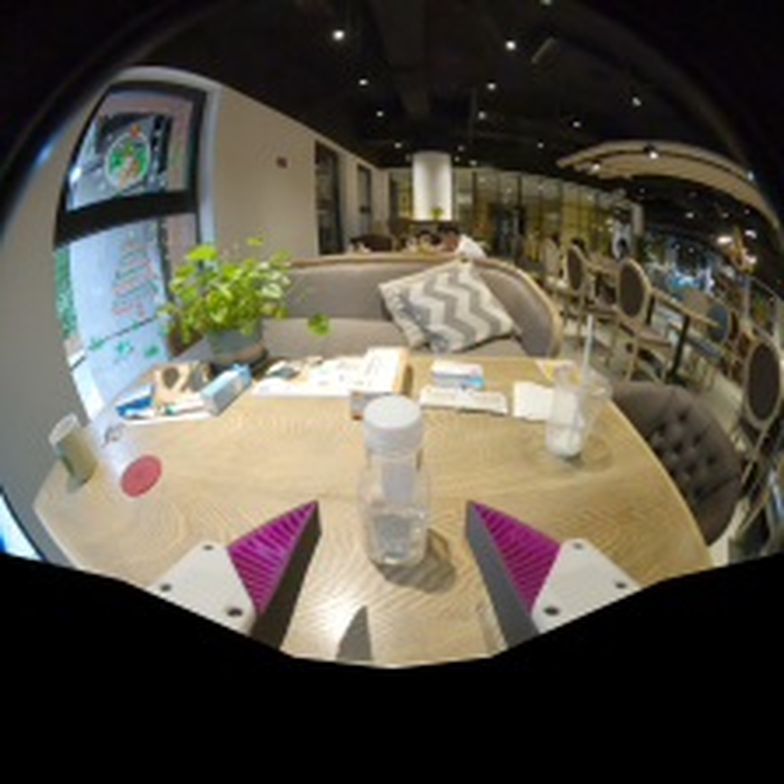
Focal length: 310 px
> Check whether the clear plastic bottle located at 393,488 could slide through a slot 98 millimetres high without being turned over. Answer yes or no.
no
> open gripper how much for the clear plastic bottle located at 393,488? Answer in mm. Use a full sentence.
Measured across, the clear plastic bottle located at 393,488 comes to 52 millimetres.
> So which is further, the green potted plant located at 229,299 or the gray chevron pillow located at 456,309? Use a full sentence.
Between the green potted plant located at 229,299 and the gray chevron pillow located at 456,309, the object deeper in the scene is the gray chevron pillow.
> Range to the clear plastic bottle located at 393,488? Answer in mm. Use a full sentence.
Along the camera's viewing axis, the clear plastic bottle located at 393,488 is 207 millimetres out.
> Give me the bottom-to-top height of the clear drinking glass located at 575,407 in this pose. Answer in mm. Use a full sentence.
The clear drinking glass located at 575,407 stands 105 millimetres high.
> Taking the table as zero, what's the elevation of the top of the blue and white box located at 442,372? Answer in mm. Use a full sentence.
Measured up from the table, the highest point of the blue and white box located at 442,372 is at 21 millimetres.
